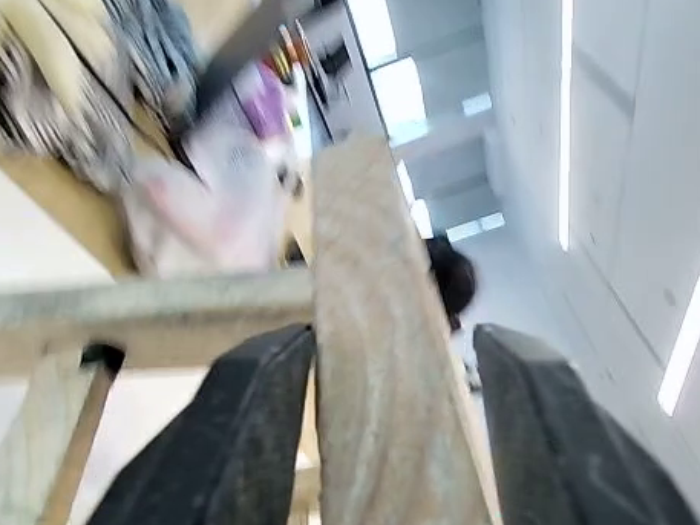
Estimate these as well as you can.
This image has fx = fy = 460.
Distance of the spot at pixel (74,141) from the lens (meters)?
0.398
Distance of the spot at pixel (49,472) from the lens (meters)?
0.115
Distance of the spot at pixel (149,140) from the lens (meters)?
0.479
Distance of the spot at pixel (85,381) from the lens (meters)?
0.128
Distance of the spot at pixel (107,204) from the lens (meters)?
0.431
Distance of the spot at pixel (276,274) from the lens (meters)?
0.128
